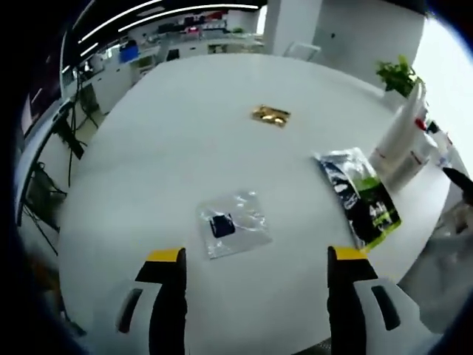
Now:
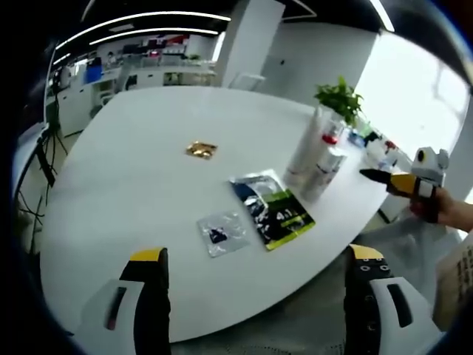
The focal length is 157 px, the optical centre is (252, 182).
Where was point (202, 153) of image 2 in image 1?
[274, 119]
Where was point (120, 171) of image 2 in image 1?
[162, 140]
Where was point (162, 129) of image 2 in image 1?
[216, 92]
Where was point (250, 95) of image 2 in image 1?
[308, 64]
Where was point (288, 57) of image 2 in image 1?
[338, 30]
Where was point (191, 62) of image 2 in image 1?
[234, 35]
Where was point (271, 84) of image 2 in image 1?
[325, 57]
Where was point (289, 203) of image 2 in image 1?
[379, 194]
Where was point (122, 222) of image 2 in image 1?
[161, 211]
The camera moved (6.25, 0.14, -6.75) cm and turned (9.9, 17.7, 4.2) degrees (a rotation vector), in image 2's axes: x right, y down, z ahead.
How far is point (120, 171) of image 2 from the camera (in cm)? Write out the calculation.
In image 1: (162, 140)
Lens distortion: too large to triangulate
Estimated depth ≈ 23.7 cm
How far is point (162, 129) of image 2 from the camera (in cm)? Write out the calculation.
In image 1: (216, 92)
Lens distortion: too large to triangulate
Estimated depth ≈ 38.3 cm
